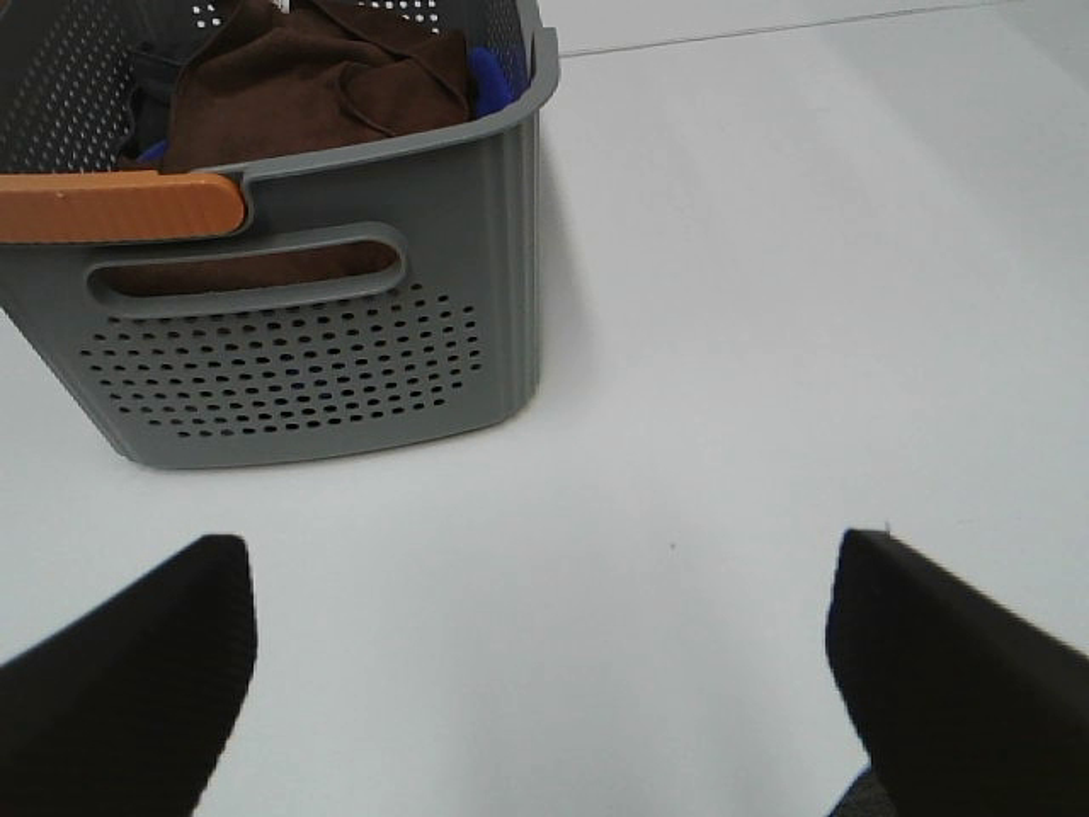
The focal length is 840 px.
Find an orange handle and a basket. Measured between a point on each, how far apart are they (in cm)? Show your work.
Orange handle: pixel (119, 208), depth ≈ 28.6 cm
Basket: pixel (307, 366), depth ≈ 37.6 cm
Offset in the image plane ≈ 6.5 cm
Depth offset = 37.6 - 28.6 = 9.0 cm
Distance = √(offset in the image plane² + depth offset²) = √(6.5² + 9.0²) = 11.1 cm
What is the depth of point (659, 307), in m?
0.51
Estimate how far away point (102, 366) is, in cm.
36.1
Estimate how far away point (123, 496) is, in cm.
42.8
